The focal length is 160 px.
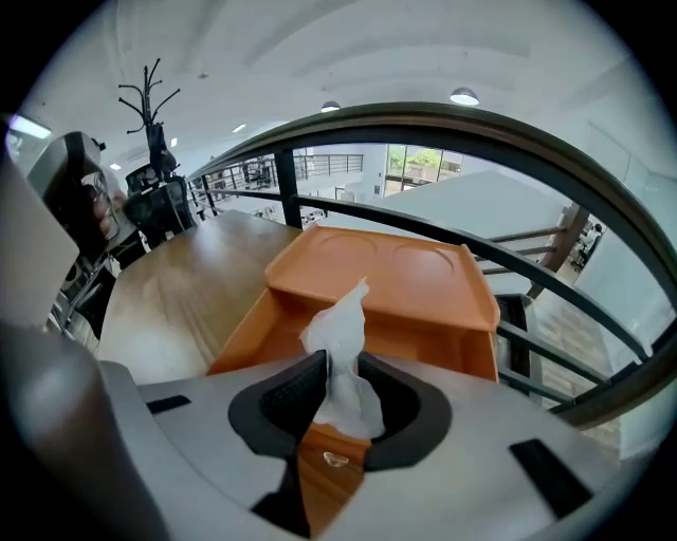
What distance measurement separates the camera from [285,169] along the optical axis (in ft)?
1.598

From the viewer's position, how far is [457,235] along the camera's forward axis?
277mm

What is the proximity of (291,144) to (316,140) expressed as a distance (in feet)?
0.336

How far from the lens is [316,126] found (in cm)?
29.0

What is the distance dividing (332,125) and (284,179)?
30.0 centimetres

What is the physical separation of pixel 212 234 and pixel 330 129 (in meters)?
0.515

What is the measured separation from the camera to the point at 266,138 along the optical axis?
0.397 metres

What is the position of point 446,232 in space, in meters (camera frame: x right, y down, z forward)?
(0.221, -0.084, 0.291)

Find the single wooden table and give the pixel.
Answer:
[179, 284]

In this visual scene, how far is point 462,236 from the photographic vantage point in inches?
10.68

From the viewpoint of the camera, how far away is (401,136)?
0.231 m

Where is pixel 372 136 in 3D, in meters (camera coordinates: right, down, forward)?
(0.065, -0.272, 0.258)

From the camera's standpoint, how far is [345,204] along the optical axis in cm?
43.2

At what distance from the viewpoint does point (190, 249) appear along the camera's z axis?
0.415 metres
